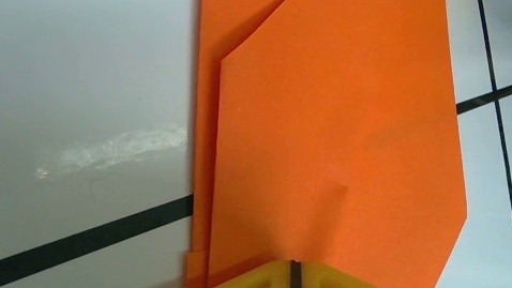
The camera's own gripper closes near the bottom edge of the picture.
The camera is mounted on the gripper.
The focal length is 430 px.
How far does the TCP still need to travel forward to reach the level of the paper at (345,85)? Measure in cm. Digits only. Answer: 3.8
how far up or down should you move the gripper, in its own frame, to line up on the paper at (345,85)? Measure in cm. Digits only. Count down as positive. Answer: -3.3
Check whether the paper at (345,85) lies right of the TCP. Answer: Yes.
